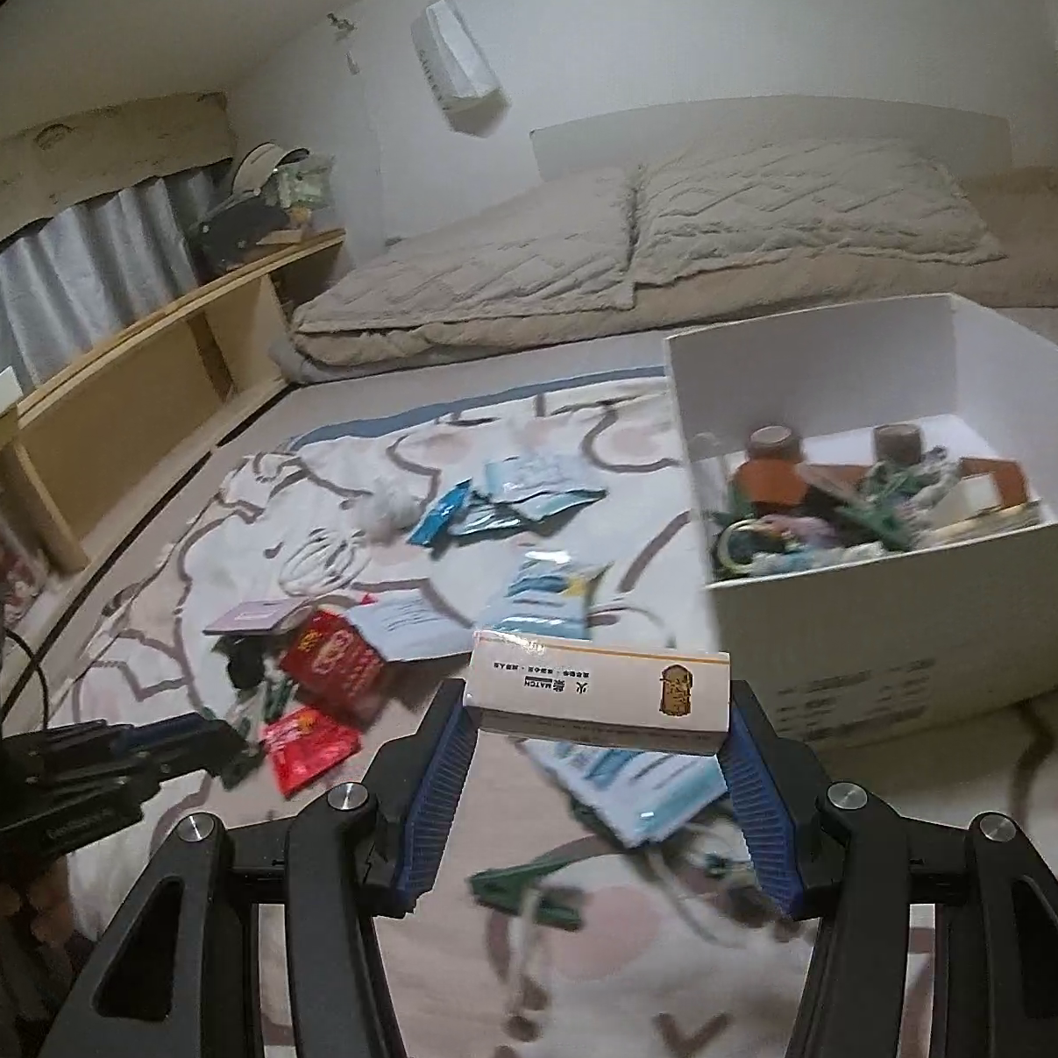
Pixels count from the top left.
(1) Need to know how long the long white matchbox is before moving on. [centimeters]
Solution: 5.4
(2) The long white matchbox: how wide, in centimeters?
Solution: 2.0
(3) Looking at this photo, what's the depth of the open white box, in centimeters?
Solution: 18.0
